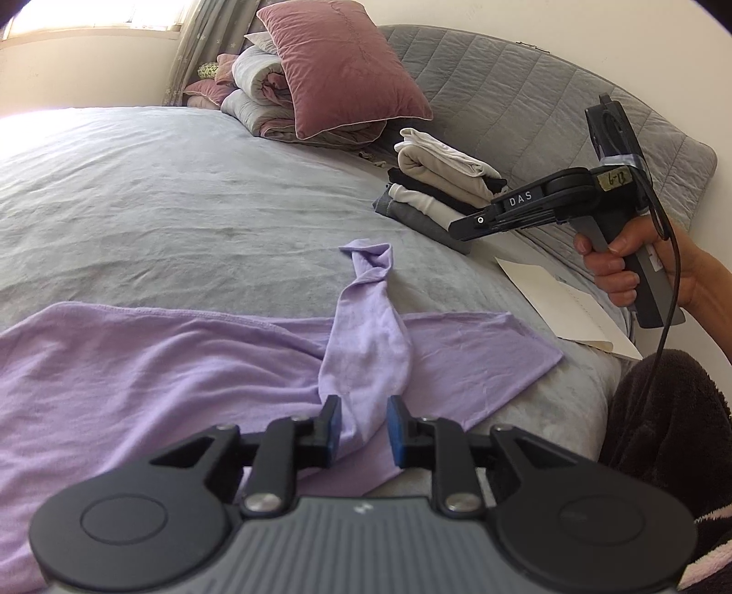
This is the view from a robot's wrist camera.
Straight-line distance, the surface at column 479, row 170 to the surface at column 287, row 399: 49.5 cm.
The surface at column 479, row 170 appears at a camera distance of 51.0 cm.
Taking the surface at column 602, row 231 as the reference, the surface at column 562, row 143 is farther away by 57.0 cm.
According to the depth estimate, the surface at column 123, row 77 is 136.3 cm from the camera.
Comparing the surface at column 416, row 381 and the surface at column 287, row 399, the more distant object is the surface at column 416, row 381.
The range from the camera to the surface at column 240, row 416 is 17.4 cm.
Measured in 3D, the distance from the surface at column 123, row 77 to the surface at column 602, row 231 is 258.9 cm.
